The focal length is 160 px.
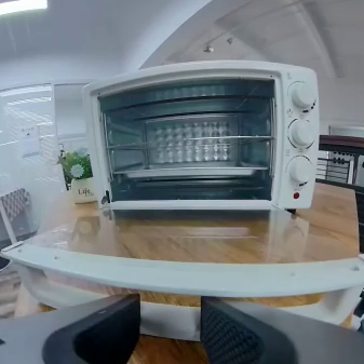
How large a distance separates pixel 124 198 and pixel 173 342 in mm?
280

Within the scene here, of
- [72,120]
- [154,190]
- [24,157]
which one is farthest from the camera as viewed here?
[72,120]

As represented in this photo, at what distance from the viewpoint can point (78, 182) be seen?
1.466ft

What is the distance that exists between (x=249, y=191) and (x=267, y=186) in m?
0.036

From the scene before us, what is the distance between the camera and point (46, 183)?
2319 millimetres

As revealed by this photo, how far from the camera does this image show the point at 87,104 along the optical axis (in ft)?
0.916

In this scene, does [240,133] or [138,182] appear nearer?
[138,182]

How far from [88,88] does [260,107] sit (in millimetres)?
337

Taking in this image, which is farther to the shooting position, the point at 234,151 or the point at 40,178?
the point at 40,178

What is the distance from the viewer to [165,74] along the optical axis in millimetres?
258

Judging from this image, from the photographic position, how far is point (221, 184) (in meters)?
0.315

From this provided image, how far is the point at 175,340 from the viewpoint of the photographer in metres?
0.094

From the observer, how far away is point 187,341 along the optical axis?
0.097m

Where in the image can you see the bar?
(194, 271)

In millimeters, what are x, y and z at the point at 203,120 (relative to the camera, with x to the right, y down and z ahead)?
(63, -181, 479)

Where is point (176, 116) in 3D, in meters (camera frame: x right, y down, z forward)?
(-0.014, -0.193, 0.476)

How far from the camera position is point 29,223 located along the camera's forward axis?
6.851ft

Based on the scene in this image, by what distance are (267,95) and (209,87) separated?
0.107 metres
